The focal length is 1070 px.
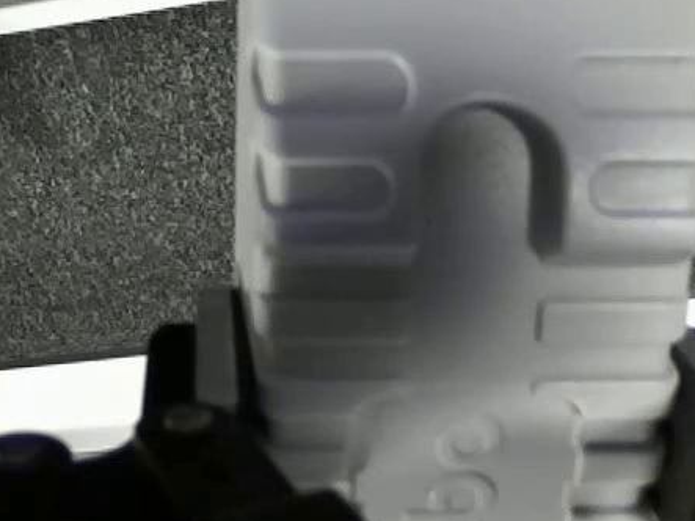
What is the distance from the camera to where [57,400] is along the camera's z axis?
0.489 m

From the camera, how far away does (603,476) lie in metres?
0.152

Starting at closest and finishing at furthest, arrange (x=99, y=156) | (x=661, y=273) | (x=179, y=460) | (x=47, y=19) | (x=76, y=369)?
(x=179, y=460), (x=661, y=273), (x=76, y=369), (x=47, y=19), (x=99, y=156)

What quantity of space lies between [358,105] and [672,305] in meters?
0.049

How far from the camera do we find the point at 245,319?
0.150 meters

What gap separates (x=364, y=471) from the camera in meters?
0.148

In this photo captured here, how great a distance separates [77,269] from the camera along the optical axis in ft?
4.561

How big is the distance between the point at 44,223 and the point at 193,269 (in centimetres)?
20.2

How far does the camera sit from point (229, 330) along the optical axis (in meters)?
0.148

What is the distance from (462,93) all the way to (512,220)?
0.059 ft

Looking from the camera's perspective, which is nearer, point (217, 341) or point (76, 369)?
point (217, 341)

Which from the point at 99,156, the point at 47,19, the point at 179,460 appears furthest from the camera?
the point at 99,156

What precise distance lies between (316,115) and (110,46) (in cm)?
108.5

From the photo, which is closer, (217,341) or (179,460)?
(179,460)

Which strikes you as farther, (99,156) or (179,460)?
(99,156)

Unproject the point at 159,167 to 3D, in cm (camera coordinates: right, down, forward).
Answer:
(-22.9, -11.3, 127.8)

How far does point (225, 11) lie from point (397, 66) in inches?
41.19

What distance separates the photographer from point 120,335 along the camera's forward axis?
1.478m

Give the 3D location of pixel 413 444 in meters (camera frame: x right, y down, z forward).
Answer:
(0.008, 0.025, 0.147)

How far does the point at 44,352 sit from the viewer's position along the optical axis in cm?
150.1

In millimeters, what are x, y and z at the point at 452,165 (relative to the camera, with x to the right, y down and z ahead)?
(13, -12, 136)

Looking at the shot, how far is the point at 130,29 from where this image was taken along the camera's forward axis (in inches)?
45.14
